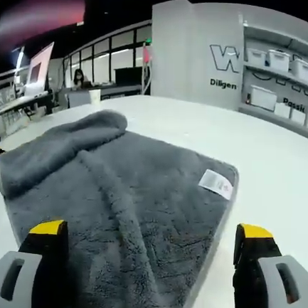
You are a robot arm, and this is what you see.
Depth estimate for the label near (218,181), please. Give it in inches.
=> 8.1in from the camera.
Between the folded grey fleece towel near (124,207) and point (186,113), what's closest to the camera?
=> The closer one is the folded grey fleece towel near (124,207).
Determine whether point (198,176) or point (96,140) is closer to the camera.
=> Point (198,176) sits closer.
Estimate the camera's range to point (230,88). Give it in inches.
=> Roughly 82.0in from the viewpoint.
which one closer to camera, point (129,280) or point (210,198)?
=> Closer: point (129,280)
